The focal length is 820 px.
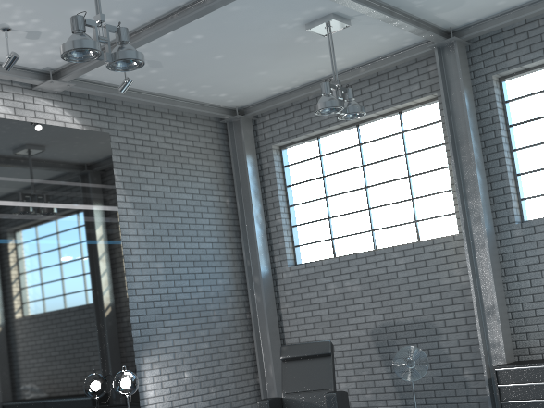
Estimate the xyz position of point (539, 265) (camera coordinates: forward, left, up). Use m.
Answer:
(8.04, -2.56, -0.59)

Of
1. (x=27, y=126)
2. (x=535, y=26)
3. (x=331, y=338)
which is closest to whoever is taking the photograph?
(x=27, y=126)

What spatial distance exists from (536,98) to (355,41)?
1.85m

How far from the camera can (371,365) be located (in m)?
9.10

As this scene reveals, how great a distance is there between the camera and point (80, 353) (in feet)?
25.0

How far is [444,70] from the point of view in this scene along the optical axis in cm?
851

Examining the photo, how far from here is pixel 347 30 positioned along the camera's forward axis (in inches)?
316

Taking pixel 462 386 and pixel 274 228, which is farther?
pixel 274 228

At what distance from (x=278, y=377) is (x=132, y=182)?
2889 millimetres

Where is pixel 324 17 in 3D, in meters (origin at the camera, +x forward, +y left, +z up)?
(7.57, -0.46, 1.67)

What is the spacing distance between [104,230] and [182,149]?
1.78 meters

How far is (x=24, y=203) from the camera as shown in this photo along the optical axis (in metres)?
7.47

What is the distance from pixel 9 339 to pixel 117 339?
1.26 m

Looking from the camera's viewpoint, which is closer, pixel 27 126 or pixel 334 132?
pixel 27 126

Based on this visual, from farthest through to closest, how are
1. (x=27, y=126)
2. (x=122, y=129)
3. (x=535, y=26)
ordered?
(x=122, y=129) > (x=535, y=26) > (x=27, y=126)

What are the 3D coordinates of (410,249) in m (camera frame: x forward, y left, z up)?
(8.89, -1.47, -0.49)

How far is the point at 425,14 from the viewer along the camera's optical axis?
7.91 m

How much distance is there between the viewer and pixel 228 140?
10.1m

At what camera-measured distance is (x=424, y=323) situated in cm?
874

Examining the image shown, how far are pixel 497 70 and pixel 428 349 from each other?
2908mm

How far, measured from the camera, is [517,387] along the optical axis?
756 cm

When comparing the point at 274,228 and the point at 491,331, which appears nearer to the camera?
the point at 491,331

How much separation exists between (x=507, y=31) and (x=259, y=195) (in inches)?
132
